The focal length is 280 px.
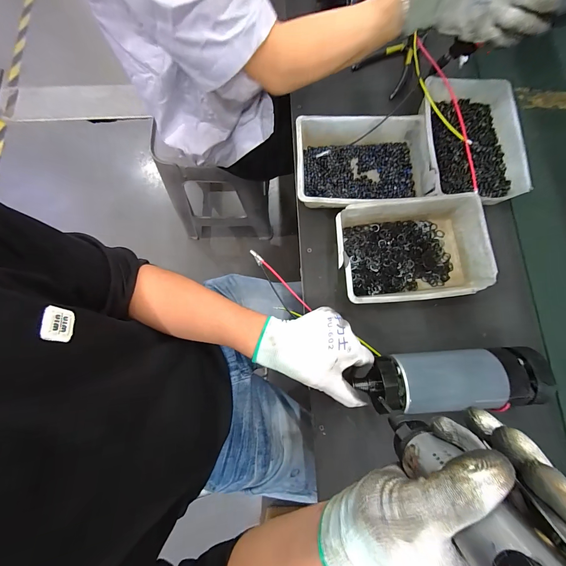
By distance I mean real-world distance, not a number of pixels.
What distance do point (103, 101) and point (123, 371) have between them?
63.94 inches

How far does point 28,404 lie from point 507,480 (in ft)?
0.938

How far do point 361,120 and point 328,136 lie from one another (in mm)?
54

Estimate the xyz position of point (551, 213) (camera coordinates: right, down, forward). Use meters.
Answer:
(0.579, -0.150, 0.593)

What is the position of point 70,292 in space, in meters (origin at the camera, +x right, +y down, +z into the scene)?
(-0.201, 0.009, 0.260)

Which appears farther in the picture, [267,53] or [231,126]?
[231,126]

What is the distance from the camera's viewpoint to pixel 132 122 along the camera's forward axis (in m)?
1.389

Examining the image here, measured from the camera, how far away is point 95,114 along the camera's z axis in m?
1.370

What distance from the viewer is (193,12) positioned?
0.322m

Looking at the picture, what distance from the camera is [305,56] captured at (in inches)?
14.28

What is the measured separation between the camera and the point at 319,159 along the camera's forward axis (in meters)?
0.457

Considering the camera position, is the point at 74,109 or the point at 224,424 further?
the point at 74,109

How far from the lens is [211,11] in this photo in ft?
1.075

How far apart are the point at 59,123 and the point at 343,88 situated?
1576mm

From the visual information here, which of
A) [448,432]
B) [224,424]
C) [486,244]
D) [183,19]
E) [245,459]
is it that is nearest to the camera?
[448,432]

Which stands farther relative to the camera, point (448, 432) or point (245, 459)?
point (245, 459)

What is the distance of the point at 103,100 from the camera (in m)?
1.352

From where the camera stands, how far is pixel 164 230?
1670 millimetres

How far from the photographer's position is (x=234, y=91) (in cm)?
52.6

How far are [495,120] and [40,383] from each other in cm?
68.1

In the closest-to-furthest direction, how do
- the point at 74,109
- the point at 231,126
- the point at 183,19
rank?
the point at 183,19 → the point at 231,126 → the point at 74,109

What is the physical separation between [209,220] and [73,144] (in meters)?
1.017

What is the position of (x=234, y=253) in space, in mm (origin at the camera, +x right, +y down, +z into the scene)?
(-225, -135, 1265)
